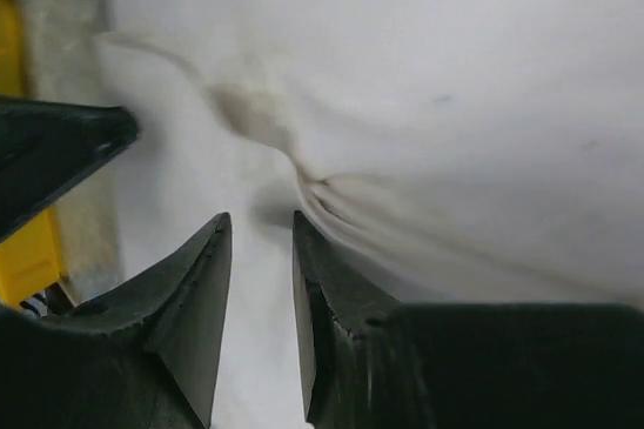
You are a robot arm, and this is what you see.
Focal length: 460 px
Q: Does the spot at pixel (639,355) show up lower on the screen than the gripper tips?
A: yes
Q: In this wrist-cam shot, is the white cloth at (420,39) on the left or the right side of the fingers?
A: right
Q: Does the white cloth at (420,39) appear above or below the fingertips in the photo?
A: above
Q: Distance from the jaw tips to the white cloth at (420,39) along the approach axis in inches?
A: 0.7
